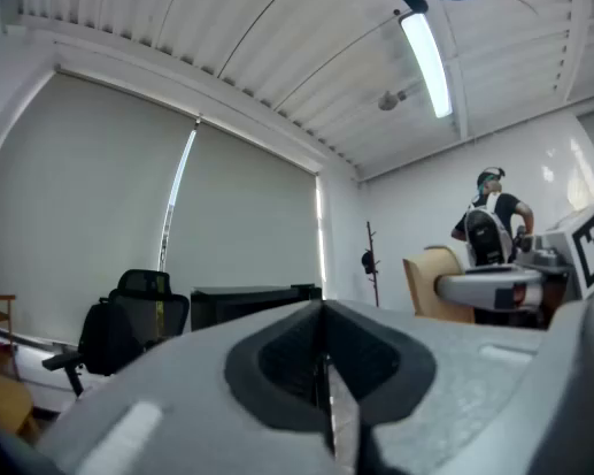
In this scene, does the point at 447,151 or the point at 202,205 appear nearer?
the point at 202,205

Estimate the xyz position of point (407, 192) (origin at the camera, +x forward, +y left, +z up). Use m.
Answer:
(2.332, -1.726, 0.677)

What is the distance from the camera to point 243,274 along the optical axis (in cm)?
152.6

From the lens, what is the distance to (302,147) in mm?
1999

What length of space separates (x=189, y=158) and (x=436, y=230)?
10.008ft

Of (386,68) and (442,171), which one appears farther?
(442,171)

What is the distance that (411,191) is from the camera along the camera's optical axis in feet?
7.472

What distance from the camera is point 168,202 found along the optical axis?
3.916ft

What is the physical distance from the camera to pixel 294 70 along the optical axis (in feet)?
3.855

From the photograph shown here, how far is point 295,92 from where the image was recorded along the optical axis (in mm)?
1417

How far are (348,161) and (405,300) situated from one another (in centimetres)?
236.5

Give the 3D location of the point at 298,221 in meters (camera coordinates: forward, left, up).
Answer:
(2.049, -0.013, 0.190)

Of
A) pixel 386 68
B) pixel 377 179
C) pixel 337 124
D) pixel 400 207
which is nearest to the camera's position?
pixel 386 68

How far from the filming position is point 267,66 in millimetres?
1128

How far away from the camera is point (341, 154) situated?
2424 millimetres

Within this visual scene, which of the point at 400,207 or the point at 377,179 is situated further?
the point at 377,179

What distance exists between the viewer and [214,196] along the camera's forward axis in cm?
143.6

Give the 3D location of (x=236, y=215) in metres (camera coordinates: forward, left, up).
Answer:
(1.557, 0.562, 0.193)

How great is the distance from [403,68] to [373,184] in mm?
1923

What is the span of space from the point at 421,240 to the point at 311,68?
254.6 centimetres

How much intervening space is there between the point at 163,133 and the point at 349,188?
2529 mm

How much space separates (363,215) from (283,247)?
1670 mm

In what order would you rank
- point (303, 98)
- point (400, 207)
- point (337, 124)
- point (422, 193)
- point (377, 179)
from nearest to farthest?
point (303, 98)
point (337, 124)
point (422, 193)
point (400, 207)
point (377, 179)
